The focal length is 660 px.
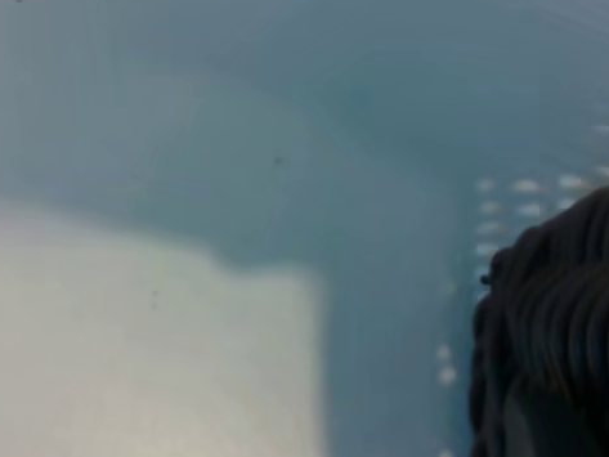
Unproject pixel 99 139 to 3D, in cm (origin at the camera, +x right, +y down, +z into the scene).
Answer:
(-3.9, -1.7, 12.7)

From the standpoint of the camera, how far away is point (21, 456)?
0.134 meters

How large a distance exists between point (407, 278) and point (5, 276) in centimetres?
8.0

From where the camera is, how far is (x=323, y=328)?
140mm

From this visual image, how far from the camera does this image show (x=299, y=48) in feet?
0.428

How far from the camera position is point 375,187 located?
13.8cm

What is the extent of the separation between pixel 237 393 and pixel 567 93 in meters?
0.094

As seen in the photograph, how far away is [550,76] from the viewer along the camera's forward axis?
14.1cm

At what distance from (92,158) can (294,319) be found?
5.2 centimetres

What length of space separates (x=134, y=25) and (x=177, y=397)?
7.4 cm

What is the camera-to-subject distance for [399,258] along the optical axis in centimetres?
14.1

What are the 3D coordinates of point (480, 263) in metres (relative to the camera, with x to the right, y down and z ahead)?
(0.038, 0.007, 0.143)

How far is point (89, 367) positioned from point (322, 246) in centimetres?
5.2

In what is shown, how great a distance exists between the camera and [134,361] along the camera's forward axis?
135mm

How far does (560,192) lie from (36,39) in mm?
110

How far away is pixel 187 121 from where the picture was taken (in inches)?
5.08

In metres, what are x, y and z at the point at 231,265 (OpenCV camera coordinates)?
(-0.015, 0.008, 0.135)

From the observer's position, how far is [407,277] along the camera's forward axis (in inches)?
5.59
